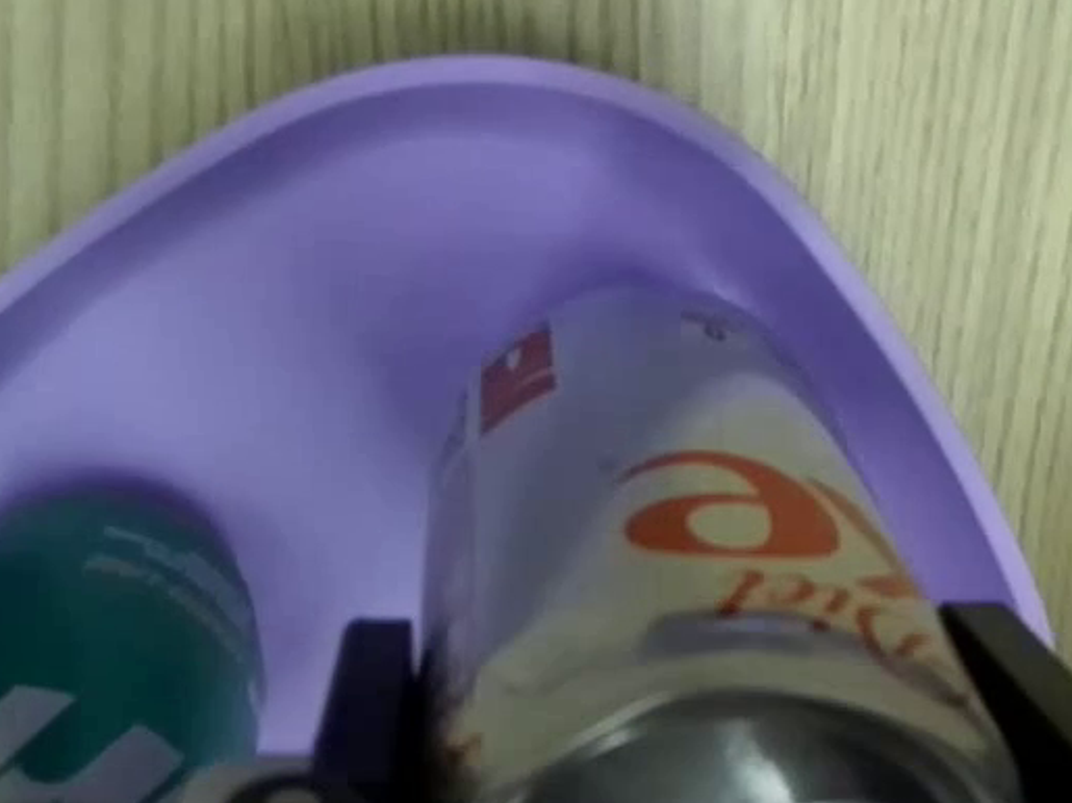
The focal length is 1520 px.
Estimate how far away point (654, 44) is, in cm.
22.3
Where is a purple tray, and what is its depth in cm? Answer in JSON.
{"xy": [227, 344], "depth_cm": 23.7}
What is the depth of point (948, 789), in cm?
12.7
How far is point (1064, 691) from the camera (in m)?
0.140
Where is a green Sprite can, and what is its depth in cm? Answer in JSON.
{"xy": [61, 697], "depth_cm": 19.0}
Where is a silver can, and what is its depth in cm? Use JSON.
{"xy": [727, 764], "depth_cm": 12.8}
